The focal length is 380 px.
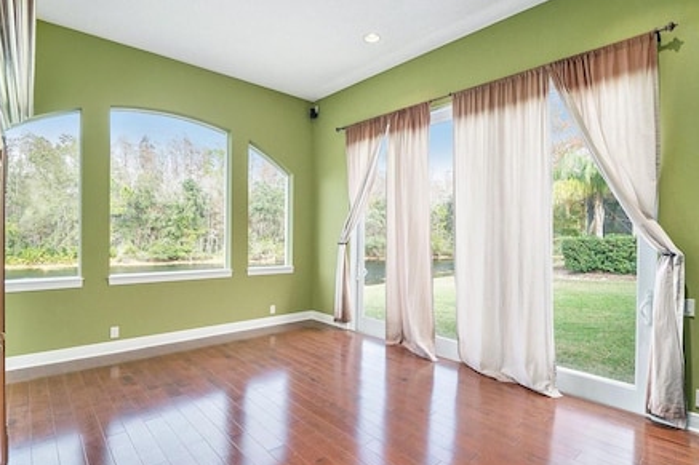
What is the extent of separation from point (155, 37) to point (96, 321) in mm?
2963

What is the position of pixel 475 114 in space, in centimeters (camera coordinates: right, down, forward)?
(117, -109, 357)

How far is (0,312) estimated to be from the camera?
157 cm

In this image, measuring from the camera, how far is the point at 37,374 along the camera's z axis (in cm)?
343

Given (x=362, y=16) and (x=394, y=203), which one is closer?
(x=362, y=16)

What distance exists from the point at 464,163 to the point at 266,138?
2.79 m

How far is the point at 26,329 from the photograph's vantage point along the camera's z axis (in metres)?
3.58

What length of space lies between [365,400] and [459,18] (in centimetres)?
342

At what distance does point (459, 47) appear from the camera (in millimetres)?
3831

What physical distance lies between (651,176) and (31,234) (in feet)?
17.1

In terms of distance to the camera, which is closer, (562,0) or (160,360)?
(562,0)

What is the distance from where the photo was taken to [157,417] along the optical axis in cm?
268

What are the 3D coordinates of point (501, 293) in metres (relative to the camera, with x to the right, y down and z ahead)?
(1.33, 0.54, 3.35)

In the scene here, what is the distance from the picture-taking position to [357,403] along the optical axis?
292 centimetres

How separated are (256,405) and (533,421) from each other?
199 cm

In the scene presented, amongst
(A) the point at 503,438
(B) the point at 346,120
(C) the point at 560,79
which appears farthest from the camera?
(B) the point at 346,120

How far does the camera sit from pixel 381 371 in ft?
11.8

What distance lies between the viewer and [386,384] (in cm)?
329

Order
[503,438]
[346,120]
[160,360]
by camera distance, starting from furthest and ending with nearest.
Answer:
[346,120], [160,360], [503,438]

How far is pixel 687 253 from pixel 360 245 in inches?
129

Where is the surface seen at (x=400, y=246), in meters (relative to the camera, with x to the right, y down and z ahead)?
(0.58, 0.16, 4.28)

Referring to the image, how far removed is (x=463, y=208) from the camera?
3684mm

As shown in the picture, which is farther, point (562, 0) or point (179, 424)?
point (562, 0)
